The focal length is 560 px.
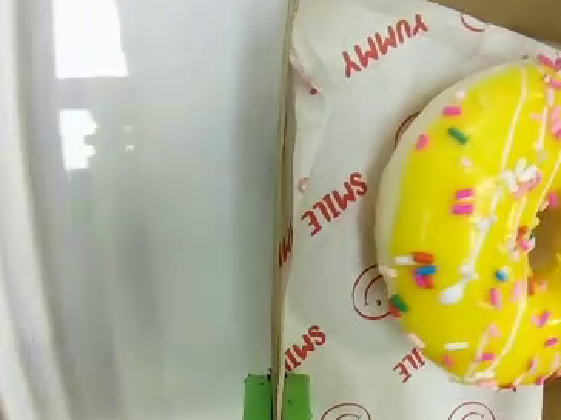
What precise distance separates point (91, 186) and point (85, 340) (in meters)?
0.045

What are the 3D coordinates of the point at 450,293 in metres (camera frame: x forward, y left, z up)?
(0.123, -0.039, -0.019)

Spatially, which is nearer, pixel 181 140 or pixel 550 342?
pixel 550 342

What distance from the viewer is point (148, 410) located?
16.9 centimetres

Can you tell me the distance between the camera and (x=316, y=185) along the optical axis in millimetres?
140

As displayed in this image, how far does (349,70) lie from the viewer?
13.3cm

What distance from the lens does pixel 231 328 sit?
169 mm

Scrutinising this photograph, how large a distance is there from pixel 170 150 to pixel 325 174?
0.044m

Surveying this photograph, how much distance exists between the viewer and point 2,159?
125mm

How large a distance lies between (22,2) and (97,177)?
0.052 meters

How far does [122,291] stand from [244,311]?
0.122 feet

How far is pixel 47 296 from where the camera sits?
13.8 cm

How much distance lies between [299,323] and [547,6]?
0.356 ft

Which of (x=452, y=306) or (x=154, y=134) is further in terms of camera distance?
(x=154, y=134)

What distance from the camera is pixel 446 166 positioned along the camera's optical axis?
115 mm

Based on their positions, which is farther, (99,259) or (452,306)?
(99,259)

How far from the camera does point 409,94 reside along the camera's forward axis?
13.6cm

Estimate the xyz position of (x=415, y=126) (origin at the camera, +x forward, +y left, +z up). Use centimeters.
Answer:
(12.5, -3.1, 1.9)

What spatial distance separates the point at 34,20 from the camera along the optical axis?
12.7 centimetres

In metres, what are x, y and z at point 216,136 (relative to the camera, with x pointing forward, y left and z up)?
(0.154, 0.018, 0.021)

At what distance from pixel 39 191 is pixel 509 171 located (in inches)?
4.52
